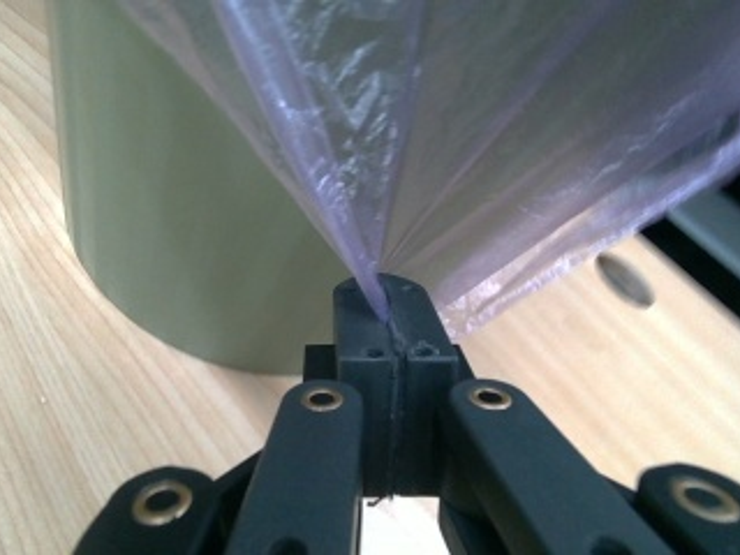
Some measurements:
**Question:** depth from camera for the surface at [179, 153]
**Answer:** 4.6 inches

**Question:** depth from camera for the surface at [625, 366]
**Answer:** 12.0 inches

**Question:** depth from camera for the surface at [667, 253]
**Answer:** 79.1 inches

